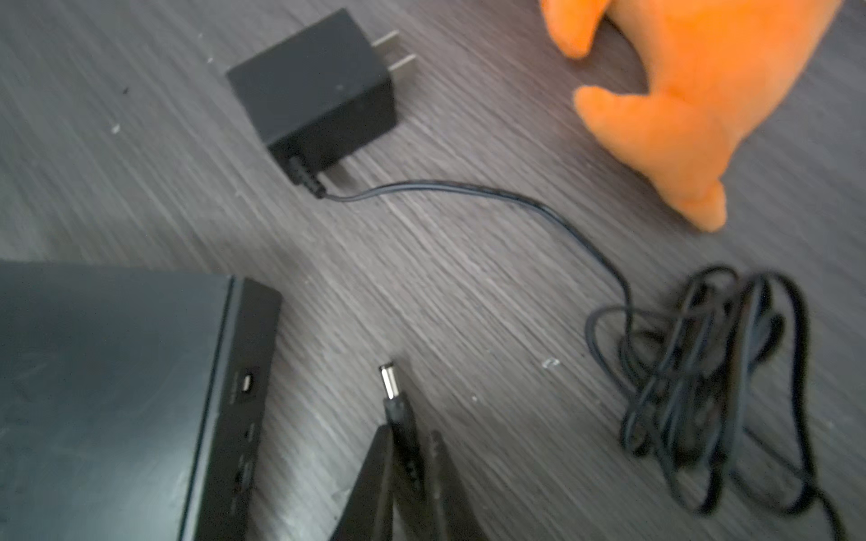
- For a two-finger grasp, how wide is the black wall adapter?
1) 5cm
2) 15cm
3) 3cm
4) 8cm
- 1) 5cm
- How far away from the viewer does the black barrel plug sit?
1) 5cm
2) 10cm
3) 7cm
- 2) 10cm
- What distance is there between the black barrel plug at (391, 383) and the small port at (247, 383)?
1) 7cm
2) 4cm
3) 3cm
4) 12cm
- 2) 4cm
